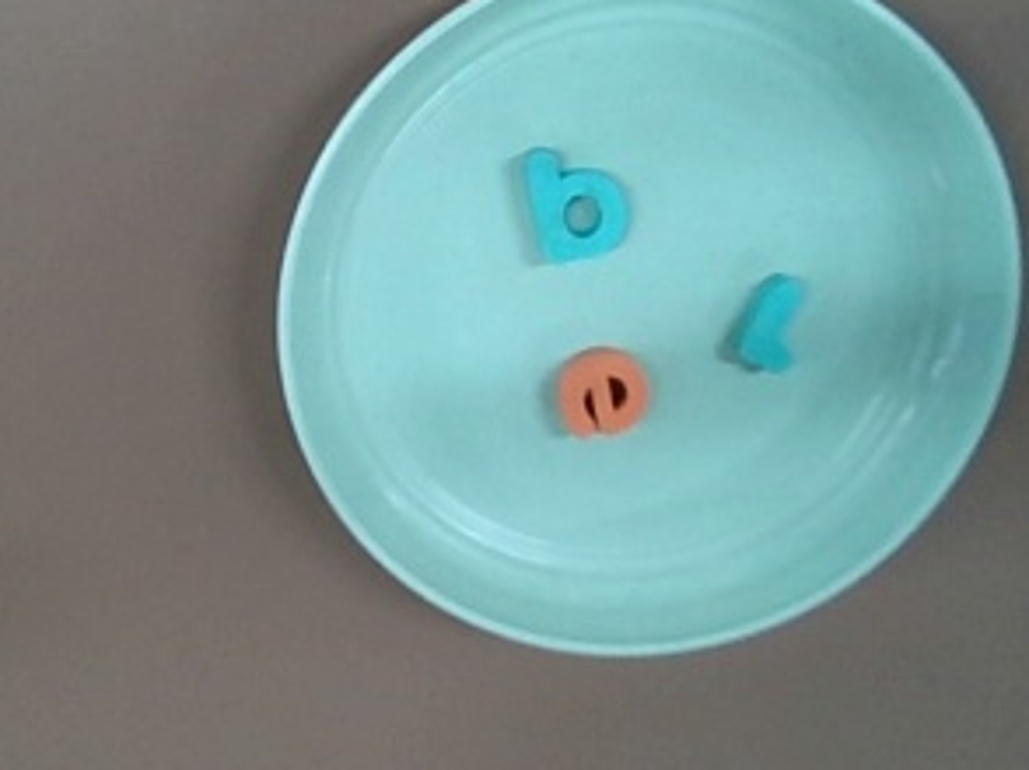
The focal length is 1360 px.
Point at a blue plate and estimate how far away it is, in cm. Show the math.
Location: (796, 155)
Endpoints: (281, 299), (1016, 299)
Apparent span = 1016 - 281 = 735 px
Physical span ~ 19.6 cm
Distance from the camera = focal length * physical span / apparent span = 1360 * 19.6 / 735 = 36.3 cm
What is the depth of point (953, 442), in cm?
37.4
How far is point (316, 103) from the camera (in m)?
0.373
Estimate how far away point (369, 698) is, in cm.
42.9
